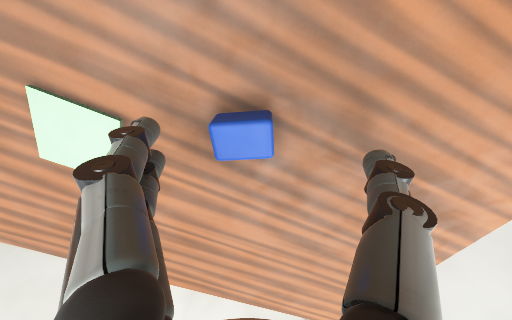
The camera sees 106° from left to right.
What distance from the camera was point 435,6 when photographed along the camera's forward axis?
11.0cm

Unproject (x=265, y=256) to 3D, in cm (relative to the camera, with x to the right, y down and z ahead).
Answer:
(1.2, 12.0, 24.0)

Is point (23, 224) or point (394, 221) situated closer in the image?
point (394, 221)

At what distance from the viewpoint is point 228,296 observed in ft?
0.977

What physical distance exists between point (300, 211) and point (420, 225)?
0.439ft

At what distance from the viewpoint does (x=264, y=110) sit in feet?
0.462

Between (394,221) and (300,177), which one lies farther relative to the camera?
(300,177)

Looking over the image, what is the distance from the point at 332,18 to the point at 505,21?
0.327 feet

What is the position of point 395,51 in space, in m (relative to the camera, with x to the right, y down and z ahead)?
(0.089, -0.069, 0.122)

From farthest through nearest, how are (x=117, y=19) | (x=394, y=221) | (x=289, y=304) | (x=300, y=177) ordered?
1. (x=289, y=304)
2. (x=300, y=177)
3. (x=117, y=19)
4. (x=394, y=221)

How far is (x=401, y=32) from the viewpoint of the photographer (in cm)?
11.7

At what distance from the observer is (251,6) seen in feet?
0.374

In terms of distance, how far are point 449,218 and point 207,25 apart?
0.276m

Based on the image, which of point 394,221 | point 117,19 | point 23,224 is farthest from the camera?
point 23,224

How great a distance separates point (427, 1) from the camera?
109mm

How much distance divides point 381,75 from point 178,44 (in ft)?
0.448

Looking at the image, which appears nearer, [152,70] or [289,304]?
[152,70]

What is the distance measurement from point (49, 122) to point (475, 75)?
0.312 m

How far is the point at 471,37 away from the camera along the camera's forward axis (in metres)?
0.117

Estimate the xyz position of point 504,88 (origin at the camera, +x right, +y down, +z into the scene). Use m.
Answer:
(0.168, -0.048, 0.130)

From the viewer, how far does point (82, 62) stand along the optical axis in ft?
0.440

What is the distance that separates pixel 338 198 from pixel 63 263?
81.63 inches

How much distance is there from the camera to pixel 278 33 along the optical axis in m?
0.120
